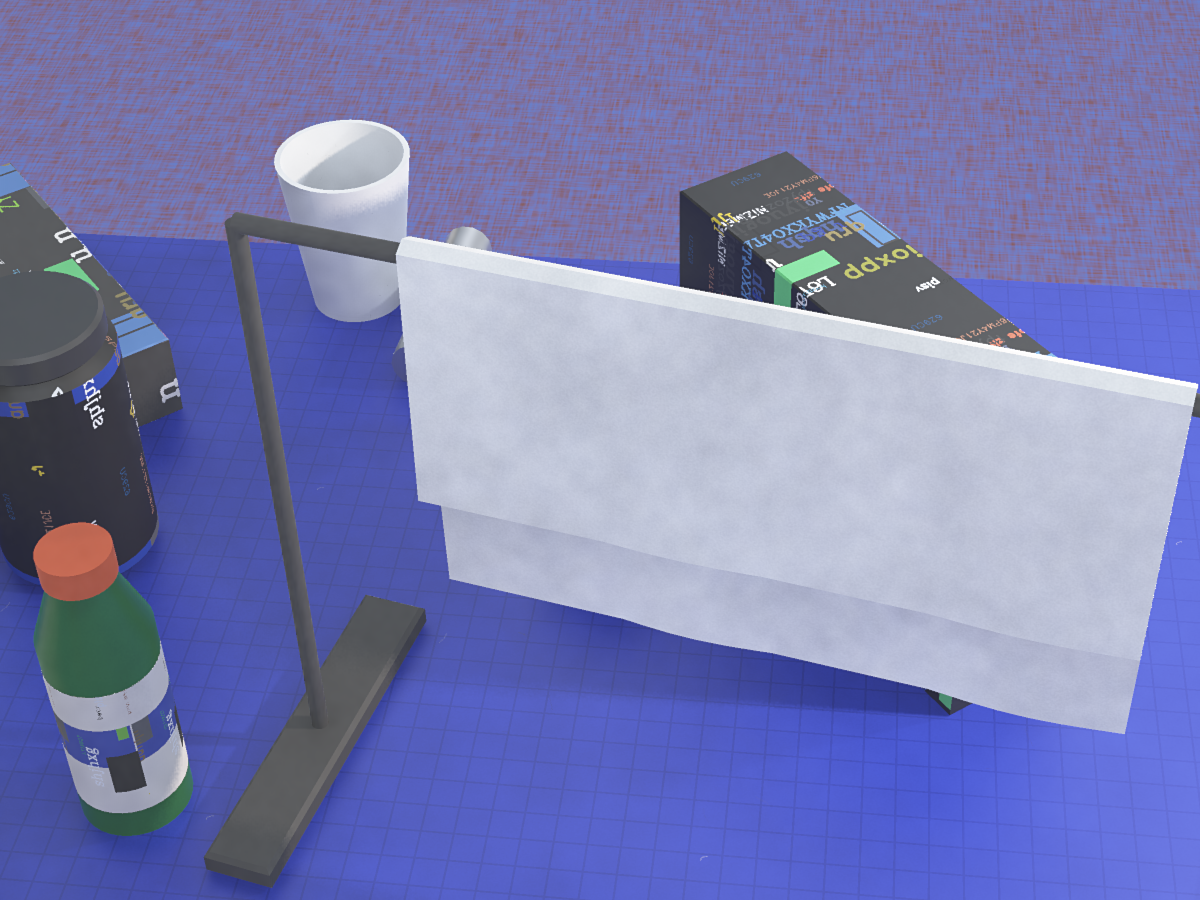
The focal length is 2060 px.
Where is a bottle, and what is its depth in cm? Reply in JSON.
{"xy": [108, 685], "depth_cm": 80.8}
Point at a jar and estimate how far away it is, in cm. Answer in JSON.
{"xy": [66, 423], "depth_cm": 91.2}
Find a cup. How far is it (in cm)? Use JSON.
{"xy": [348, 210], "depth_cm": 107.4}
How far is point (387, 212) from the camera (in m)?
1.088
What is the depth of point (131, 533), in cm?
97.2
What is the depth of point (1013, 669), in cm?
74.5
